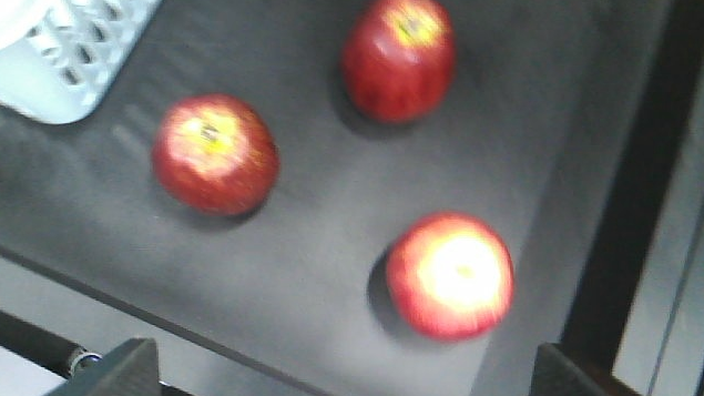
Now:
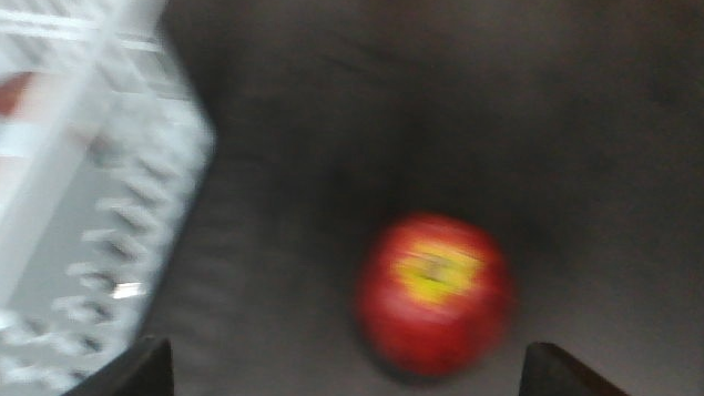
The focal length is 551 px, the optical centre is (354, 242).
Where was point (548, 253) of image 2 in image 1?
[477, 67]
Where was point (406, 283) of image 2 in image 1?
[393, 28]
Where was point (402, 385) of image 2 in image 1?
[354, 129]
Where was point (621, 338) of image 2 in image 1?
[508, 134]
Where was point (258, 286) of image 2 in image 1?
[256, 31]
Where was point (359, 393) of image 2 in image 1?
[321, 127]
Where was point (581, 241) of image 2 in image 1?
[502, 65]
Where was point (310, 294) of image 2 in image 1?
[297, 48]
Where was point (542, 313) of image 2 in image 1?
[462, 106]
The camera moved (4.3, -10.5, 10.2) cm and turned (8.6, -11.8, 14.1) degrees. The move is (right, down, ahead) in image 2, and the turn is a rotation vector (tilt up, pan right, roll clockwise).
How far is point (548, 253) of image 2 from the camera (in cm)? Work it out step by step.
Same point in image 1: (477, 67)
Lens distortion: small
Corrected for the turn = (477, 67) rotated by (-8.6, 11.8, -14.1) degrees = (556, 107)
Parallax in y = 107 − 253 = -146 px
Pixels from centre = 107 − 242 = -135 px
Depth = (focal length × move down − pixels from centre × move ahead) ÷ parallax = (551 × (-10.5) − (-135) × 10.2) ÷ (-146) = (-5785.5 − (-1377)) ÷ (-146) = -4408.5 ÷ (-146) = 30.2 cm
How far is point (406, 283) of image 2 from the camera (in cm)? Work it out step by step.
Same point in image 1: (393, 28)
Lens distortion: small
Corrected for the turn = (393, 28) rotated by (-8.6, 11.8, -14.1) degrees = (462, 97)
Parallax in y = 97 − 283 = -186 px
Pixels from centre = 97 − 242 = -145 px
Depth = (focal length × move down − pixels from centre × move ahead) ÷ parallax = (551 × (-10.5) − (-145) × 10.2) ÷ (-186) = (-5785.5 − (-1479)) ÷ (-186) = -4306.5 ÷ (-186) = 23.2 cm
